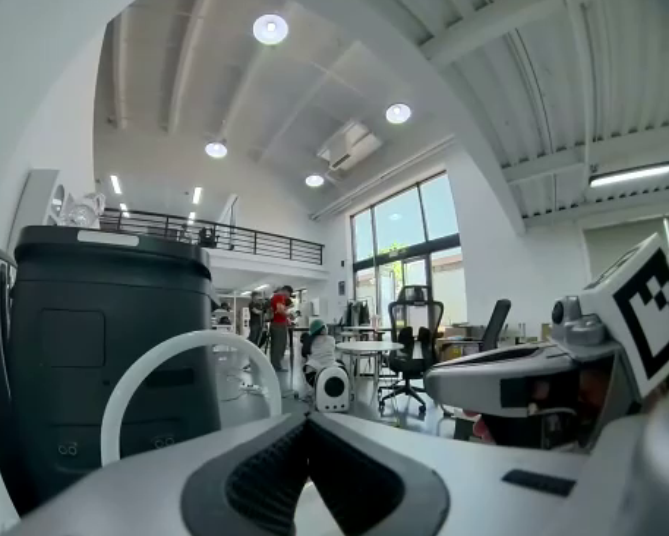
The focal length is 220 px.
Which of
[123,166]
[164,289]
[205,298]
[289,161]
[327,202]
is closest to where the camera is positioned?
[164,289]

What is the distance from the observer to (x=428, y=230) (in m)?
5.102

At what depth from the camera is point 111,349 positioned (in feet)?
0.984

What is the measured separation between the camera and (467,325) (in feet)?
12.007

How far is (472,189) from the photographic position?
4.135 m

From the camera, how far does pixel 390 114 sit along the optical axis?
4.078 metres

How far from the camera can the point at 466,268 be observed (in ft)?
13.510

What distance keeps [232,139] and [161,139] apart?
1.728 m

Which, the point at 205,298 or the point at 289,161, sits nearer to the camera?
the point at 205,298

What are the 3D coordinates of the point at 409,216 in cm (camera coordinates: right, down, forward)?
(186.6, -131.2, 551.6)

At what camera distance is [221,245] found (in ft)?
17.603

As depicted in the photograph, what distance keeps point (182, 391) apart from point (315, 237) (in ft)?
22.163

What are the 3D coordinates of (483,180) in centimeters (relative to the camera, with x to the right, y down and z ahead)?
(293.5, -175.5, 396.9)

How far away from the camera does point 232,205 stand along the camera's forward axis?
5527 mm

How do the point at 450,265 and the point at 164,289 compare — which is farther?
the point at 450,265

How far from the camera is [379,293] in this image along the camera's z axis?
581.3cm

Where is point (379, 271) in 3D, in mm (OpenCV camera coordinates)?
(1215, 88, 5949)

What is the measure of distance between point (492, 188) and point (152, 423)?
3340mm

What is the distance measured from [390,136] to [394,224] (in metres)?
2.171

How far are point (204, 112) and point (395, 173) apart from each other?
470.2 cm

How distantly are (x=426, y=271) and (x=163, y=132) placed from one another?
708.5 cm

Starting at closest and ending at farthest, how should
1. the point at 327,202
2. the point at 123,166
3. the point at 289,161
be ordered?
the point at 123,166
the point at 289,161
the point at 327,202

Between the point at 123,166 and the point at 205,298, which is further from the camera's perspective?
the point at 123,166
